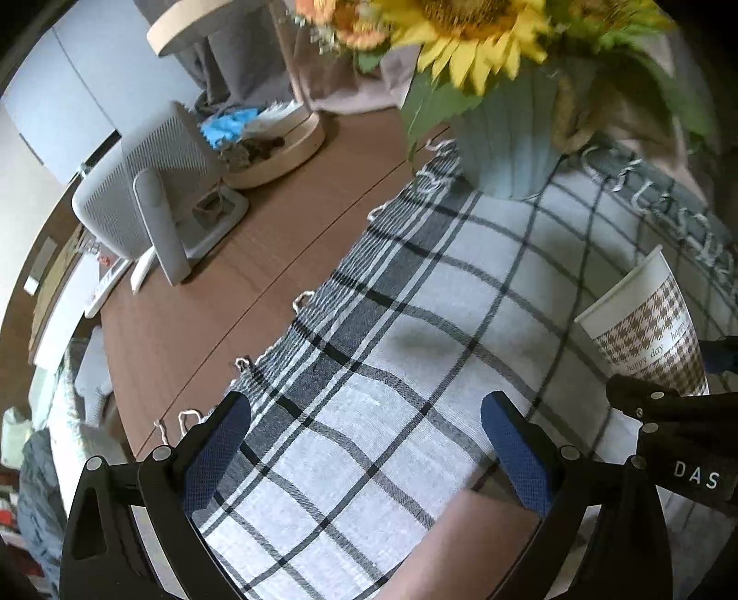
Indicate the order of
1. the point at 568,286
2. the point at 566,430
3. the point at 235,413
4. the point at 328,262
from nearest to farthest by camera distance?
the point at 235,413, the point at 566,430, the point at 568,286, the point at 328,262

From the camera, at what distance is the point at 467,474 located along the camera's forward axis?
0.488ft

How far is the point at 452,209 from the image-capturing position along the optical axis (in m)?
0.241

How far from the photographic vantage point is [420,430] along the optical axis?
6.61 inches

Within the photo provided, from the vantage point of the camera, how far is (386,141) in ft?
1.076

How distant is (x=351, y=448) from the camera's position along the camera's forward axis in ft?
0.567

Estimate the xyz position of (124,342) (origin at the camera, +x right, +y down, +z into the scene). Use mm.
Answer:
(-334, 41, 286)

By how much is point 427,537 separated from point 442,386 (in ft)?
0.316

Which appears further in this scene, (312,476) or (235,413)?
(312,476)

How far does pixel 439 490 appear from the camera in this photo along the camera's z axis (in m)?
0.148

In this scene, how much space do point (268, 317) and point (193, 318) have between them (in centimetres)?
10.2

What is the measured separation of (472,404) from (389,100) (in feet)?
1.455

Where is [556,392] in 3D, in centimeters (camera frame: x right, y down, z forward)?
(12.8, 5.3, 15.5)

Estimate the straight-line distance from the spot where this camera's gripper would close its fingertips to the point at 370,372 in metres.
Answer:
0.062

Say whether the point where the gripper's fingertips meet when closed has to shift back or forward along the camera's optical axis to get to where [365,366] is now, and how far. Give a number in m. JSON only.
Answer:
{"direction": "forward", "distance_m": 0.065}

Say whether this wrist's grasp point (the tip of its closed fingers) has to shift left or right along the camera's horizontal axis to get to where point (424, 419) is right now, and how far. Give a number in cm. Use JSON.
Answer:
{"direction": "right", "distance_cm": 3.7}

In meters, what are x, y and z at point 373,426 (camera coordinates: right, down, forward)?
(0.005, 0.074, 0.176)

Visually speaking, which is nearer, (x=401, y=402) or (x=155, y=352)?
(x=401, y=402)

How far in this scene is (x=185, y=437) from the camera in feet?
0.234

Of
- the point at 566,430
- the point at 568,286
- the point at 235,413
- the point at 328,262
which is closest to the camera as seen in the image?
the point at 235,413

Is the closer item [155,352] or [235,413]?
[235,413]

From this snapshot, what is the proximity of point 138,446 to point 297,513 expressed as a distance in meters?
0.213

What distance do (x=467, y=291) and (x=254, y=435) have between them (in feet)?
0.637

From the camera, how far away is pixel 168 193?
0.704 feet

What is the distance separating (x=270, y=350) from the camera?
221 mm

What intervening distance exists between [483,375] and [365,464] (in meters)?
0.096

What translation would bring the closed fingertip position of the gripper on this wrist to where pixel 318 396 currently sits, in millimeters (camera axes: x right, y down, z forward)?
(-33, 24, 64)
